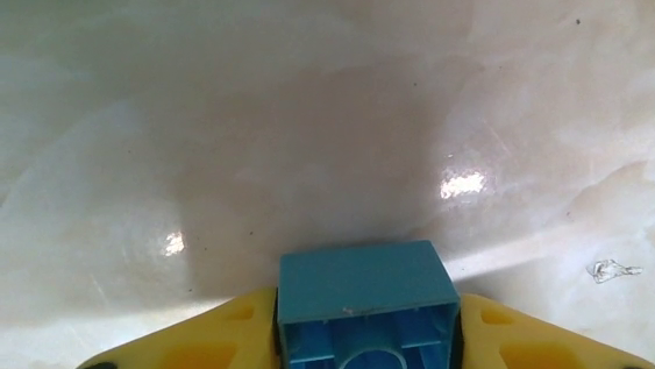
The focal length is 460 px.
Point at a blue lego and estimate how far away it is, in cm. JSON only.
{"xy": [368, 314], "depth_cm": 7.9}
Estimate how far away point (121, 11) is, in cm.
7.5
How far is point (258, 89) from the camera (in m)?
0.08
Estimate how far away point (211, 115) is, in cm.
8.4
